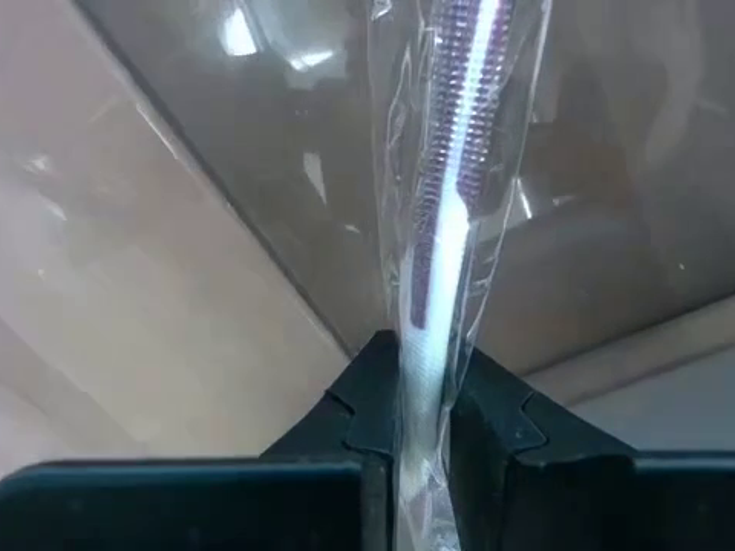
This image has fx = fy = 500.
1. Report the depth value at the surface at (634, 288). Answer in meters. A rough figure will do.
I'd estimate 0.12 meters.
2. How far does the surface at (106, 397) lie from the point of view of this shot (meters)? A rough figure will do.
Maybe 0.15 meters.
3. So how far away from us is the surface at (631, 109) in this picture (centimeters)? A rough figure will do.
I'd say 10 centimeters.
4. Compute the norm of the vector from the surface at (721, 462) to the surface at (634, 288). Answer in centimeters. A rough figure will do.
~9 centimeters
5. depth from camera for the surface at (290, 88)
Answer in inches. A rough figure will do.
The camera is 4 inches from the surface at (290, 88).
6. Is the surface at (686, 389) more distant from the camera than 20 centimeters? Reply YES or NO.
NO
